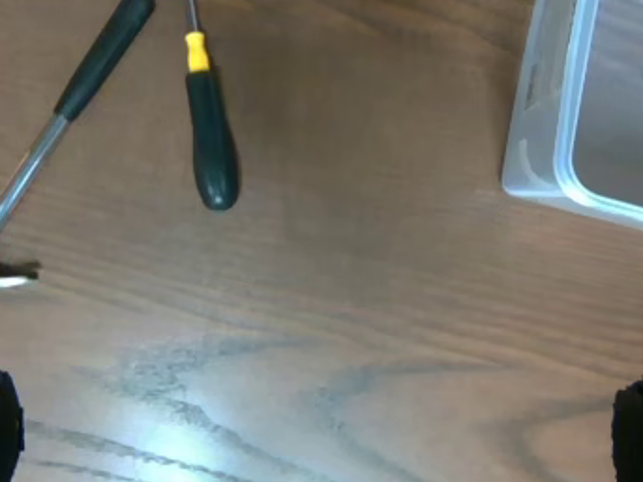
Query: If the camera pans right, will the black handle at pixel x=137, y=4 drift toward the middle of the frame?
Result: no
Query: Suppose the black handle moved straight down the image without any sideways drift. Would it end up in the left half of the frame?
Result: yes
